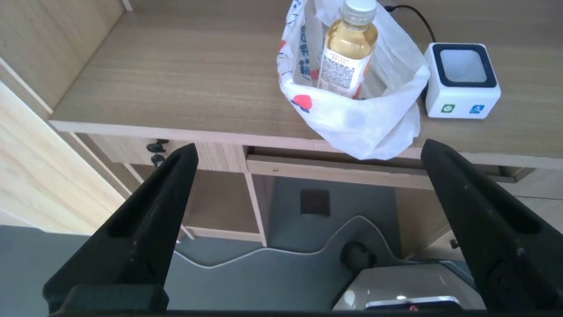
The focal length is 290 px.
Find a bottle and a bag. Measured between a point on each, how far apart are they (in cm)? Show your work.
Bottle: at (353, 33), depth ≈ 35.8 cm
Bag: at (370, 127), depth ≈ 39.8 cm
Gap in the image plane ≈ 11.5 cm
Depth gap = 39.8 − 35.8 = 4.0 cm
Total distance = √(gap in the image plane² + depth gap²) = √(11.5² + 4.0²) = 12.2 cm
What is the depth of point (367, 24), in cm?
34.8
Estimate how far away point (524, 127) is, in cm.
47.4
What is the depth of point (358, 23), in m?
0.345
